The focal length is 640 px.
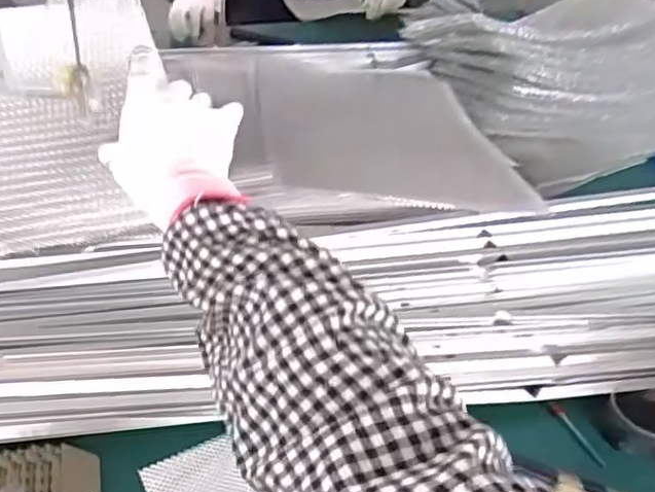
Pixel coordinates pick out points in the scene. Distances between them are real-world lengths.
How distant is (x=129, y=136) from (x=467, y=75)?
27.13 inches

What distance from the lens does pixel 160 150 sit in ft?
1.49

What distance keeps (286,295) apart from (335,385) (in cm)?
5.6

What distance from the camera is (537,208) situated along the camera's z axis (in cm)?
68.4

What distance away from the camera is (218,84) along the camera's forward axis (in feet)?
2.62

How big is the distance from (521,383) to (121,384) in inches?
15.79

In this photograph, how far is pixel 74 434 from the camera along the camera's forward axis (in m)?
0.53

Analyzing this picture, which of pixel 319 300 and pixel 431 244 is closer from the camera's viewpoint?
pixel 319 300

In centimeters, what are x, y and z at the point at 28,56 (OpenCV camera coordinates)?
(-27.5, -17.6, 55.9)

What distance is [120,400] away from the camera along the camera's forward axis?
0.54 metres

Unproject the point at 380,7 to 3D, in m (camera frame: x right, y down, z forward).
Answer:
(0.095, -0.475, 1.366)

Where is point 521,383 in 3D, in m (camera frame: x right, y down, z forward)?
(0.188, 0.140, 0.691)

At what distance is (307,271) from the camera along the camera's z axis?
37.1 centimetres

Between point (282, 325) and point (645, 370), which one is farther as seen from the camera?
point (645, 370)

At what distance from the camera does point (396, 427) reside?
296 mm

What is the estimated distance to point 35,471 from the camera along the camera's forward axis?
493 mm

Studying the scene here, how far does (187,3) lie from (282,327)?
1.01 meters

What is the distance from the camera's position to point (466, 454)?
27.9 cm

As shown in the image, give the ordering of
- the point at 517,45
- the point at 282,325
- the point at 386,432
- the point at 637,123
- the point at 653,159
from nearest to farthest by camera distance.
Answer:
1. the point at 386,432
2. the point at 282,325
3. the point at 517,45
4. the point at 637,123
5. the point at 653,159

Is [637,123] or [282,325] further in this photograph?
[637,123]

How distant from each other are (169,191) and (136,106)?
3.28 inches

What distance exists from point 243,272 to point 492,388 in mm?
411

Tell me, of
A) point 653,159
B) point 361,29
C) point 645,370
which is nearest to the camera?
point 645,370
